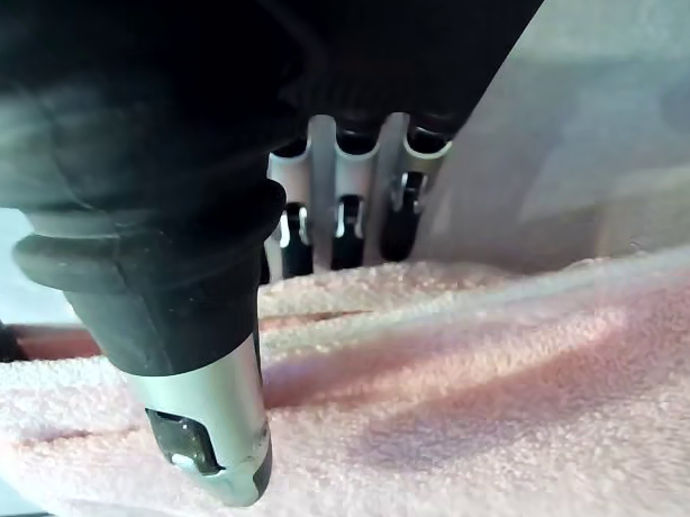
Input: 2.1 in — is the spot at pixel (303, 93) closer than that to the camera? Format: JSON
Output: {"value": false}
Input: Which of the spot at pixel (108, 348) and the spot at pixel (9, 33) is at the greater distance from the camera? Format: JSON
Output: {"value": "spot at pixel (108, 348)"}
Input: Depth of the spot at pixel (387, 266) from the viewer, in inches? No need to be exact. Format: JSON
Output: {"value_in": 5}
